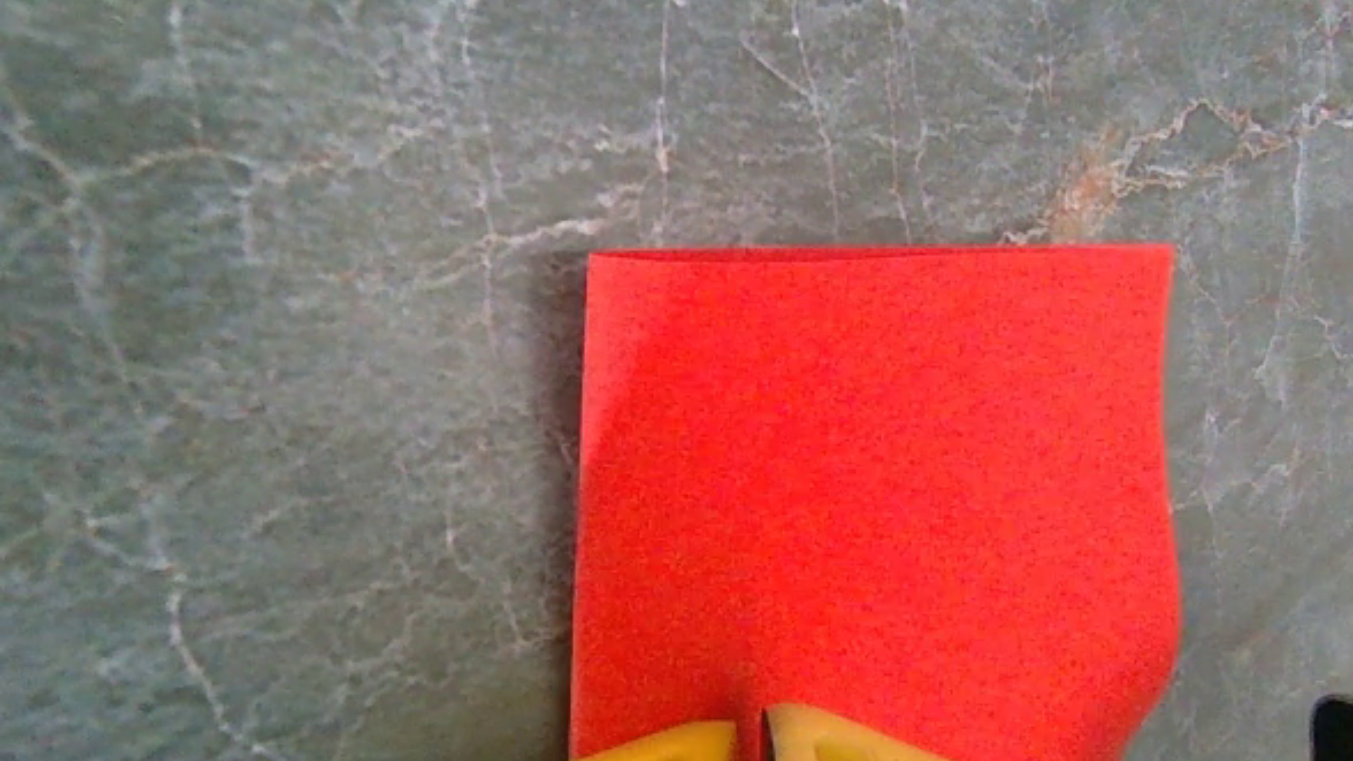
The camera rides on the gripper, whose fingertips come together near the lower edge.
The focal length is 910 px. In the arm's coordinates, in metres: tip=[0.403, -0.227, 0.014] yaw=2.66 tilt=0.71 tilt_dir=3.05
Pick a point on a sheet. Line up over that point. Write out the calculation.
Sheet: at (875, 490)
Going straight down, the gripper lands at: (736, 755)
Error right in the image ≈ 0.018 m
Error up in the image ≈ 0.025 m
Image right, in the arm's axes = (cos(yaw), sin(yaw)) = (cos(2.66), sin(2.66)) = (-0.886, 0.463)
Image up, in the arm's axes = (-sin(yaw), cos(yaw)) = (-0.463, -0.886)
Move = error right × image right + error up × image up = 0.018 × (-0.886, 0.463) + 0.025 × (-0.463, -0.886) = (-0.028, -0.014) m
Target = tip + move = (0.403, -0.227) + (-0.028, -0.014) = (0.375, -0.241) m
Distance to move = √((-0.028)² + (-0.014)²) = 0.031 m
Lined up to begin with (within 0.02 m)? 0.031 ≥ 0.02, so no
